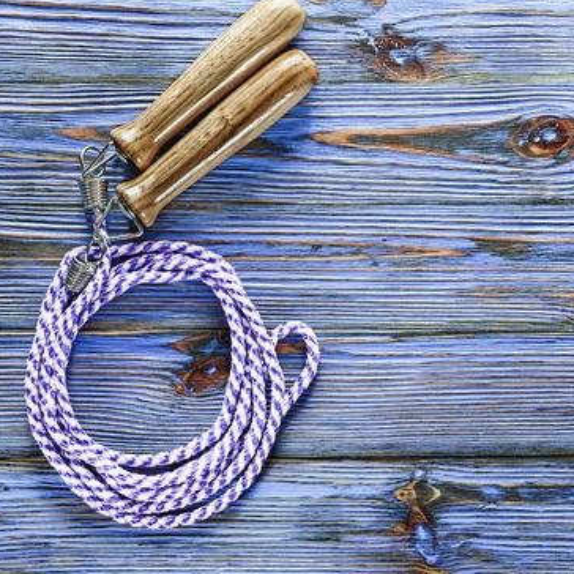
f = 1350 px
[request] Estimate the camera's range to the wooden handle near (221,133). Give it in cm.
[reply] Estimated at 70.4 cm.
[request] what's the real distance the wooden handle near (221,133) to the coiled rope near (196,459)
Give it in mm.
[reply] They're about 178 mm apart.
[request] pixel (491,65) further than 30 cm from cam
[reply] Yes
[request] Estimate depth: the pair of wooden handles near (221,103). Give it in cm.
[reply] The pair of wooden handles near (221,103) sits about 71.3 cm away.
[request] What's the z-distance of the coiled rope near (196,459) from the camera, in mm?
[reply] It's about 736 mm away.
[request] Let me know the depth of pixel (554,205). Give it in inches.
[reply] Depth: 29.4 in.
